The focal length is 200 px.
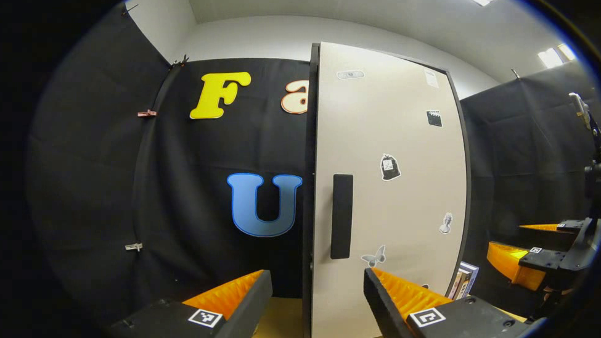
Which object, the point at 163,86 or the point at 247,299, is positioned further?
the point at 163,86

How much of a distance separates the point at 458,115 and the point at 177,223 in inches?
42.80

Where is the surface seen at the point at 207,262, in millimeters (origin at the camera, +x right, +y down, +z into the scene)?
(-432, 467, 727)

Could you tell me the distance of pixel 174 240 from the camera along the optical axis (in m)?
0.717

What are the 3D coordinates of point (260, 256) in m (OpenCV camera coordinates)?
(-0.176, 0.417, 0.745)

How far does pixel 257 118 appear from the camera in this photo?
0.857m

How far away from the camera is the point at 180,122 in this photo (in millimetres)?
800

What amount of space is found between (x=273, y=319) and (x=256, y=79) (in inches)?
48.16

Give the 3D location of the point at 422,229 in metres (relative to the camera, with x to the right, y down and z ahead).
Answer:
(0.223, 0.125, 0.296)

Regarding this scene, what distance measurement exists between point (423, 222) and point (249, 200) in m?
0.648

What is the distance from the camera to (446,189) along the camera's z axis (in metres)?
0.310

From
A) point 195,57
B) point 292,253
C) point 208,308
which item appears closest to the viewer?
point 208,308

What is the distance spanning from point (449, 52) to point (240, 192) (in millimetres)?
1927

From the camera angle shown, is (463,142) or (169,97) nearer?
(463,142)

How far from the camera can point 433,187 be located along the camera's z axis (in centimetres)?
30.9

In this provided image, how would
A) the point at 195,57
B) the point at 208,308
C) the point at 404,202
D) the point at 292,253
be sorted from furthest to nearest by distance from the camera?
the point at 195,57 → the point at 292,253 → the point at 404,202 → the point at 208,308

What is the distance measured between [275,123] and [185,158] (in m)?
0.446

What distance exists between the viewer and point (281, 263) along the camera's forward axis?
74.4 cm

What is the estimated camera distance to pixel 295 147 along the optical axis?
0.847 m

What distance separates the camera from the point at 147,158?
0.712 m

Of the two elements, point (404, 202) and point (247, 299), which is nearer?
point (247, 299)

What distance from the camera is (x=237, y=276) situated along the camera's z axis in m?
0.727

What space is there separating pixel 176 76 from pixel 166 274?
1184 mm
